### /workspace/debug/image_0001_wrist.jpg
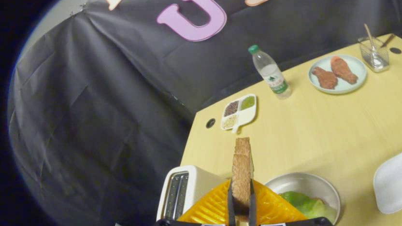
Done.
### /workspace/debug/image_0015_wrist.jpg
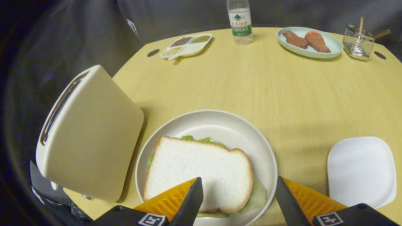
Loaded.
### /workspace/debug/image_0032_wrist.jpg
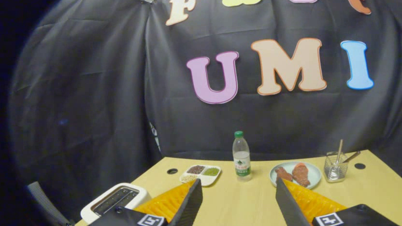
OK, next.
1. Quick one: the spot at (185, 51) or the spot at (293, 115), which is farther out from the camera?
the spot at (185, 51)
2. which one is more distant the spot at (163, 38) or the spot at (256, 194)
the spot at (163, 38)
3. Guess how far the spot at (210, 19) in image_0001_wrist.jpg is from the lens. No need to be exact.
about 63 cm
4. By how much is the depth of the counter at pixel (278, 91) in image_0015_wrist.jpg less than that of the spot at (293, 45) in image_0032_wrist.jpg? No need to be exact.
36 cm
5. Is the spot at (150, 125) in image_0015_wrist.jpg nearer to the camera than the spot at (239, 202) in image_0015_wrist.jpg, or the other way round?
the spot at (239, 202) in image_0015_wrist.jpg
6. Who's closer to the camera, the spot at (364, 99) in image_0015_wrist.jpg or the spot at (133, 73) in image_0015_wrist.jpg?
the spot at (364, 99) in image_0015_wrist.jpg
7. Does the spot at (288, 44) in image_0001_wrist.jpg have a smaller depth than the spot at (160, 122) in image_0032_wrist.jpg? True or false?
true
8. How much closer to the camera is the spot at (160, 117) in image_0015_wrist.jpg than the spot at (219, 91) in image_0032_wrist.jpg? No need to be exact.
53 cm
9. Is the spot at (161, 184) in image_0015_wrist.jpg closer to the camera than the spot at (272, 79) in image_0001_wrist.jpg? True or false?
true
